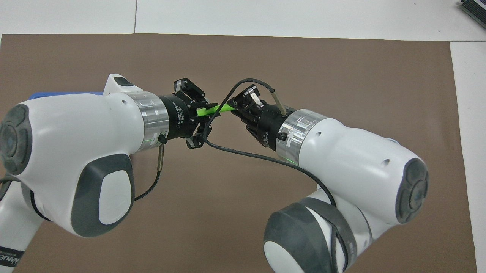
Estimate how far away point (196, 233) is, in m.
0.829
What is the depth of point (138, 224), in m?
0.829
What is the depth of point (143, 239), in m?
0.825
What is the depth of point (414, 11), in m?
0.958
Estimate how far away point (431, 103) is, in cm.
89.9
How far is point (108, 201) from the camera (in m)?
0.315
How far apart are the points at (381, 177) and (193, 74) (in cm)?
77.3
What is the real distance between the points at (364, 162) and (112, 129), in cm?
29.0
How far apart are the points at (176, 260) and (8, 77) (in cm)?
85.0
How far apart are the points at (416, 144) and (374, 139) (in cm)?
74.4
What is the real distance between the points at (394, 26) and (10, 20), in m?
1.390
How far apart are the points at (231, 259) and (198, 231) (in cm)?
13.6
